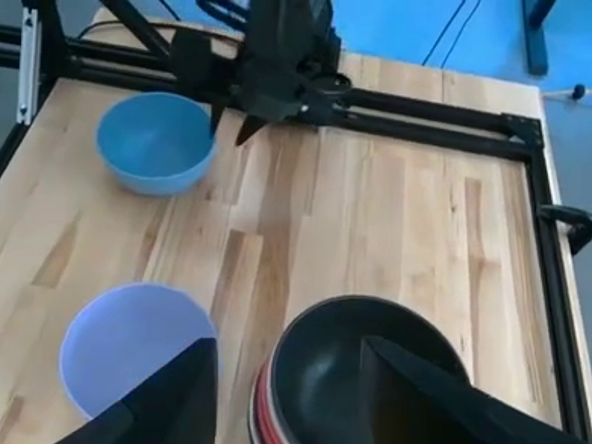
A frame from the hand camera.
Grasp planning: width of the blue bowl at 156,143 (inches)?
6

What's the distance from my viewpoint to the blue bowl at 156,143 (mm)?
667

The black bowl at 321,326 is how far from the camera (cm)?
42

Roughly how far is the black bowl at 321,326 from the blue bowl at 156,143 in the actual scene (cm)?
38

